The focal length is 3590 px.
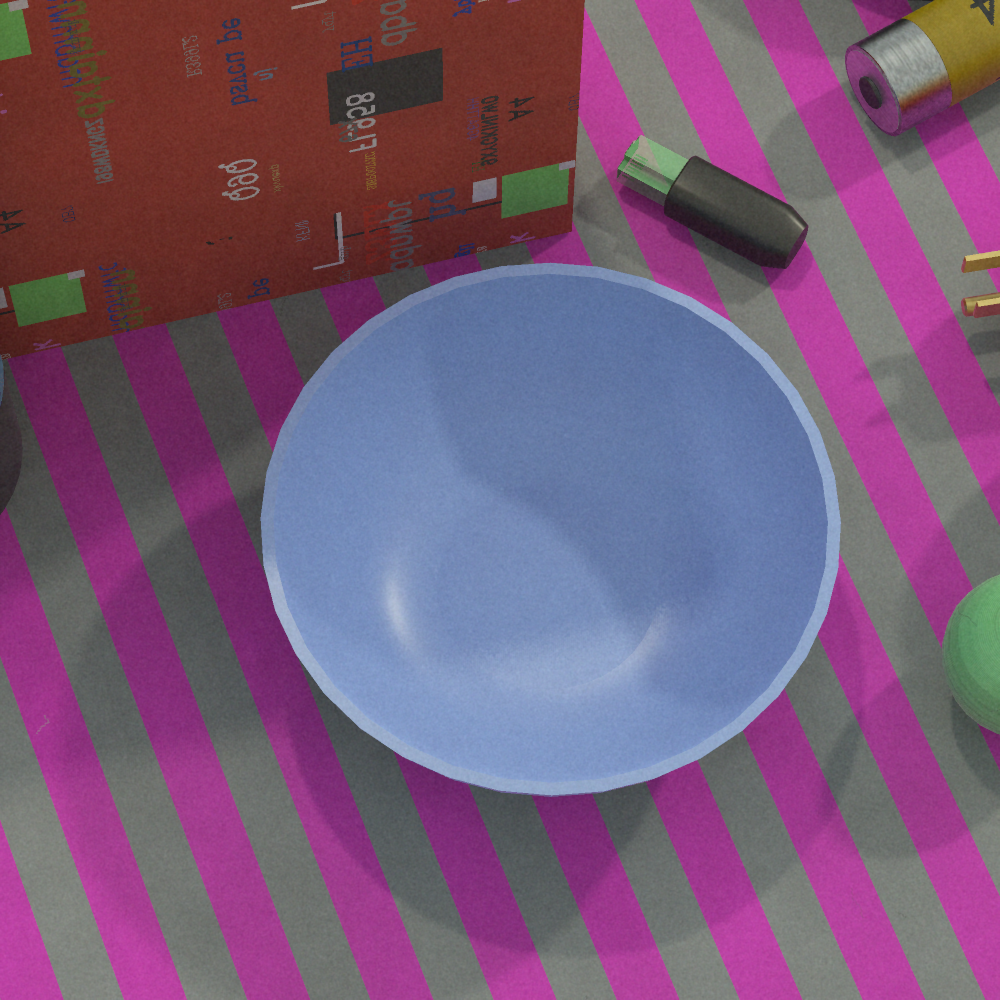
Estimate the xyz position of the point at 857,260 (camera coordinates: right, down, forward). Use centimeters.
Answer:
(9.1, -6.1, 91.3)

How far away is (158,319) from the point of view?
90.0 centimetres

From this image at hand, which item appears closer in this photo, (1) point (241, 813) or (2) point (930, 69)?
(1) point (241, 813)

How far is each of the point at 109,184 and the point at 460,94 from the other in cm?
8.4

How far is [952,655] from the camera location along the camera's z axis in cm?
84.1

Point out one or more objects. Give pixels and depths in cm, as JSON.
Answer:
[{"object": "plug", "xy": [715, 203], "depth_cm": 90.4}, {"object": "battery", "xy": [925, 62], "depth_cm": 90.8}]

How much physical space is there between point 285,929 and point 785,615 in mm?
138

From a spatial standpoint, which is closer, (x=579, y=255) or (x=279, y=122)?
(x=279, y=122)

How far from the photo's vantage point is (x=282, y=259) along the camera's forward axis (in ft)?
2.92

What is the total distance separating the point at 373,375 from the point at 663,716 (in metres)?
0.11

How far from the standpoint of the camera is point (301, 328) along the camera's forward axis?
2.965 feet

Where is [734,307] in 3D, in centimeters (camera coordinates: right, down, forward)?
(5.9, -4.9, 90.7)

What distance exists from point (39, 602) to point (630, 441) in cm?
15.0

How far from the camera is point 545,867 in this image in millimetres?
847

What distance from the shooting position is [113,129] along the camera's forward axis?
81.2 centimetres

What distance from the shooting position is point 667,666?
33.96 inches

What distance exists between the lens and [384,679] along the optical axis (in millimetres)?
850
